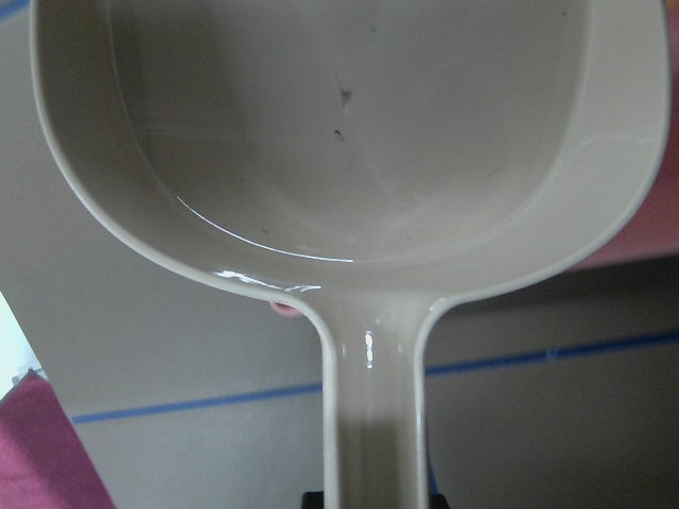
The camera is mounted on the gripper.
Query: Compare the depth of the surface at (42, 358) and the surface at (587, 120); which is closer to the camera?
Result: The surface at (587, 120).
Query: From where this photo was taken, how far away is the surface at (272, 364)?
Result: 19.4 inches.
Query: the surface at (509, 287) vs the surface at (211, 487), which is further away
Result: The surface at (211, 487).
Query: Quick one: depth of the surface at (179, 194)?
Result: 7.4 inches.
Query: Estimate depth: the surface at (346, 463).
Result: 5.5 inches.
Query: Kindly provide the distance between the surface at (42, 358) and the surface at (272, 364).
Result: 10.6 inches.
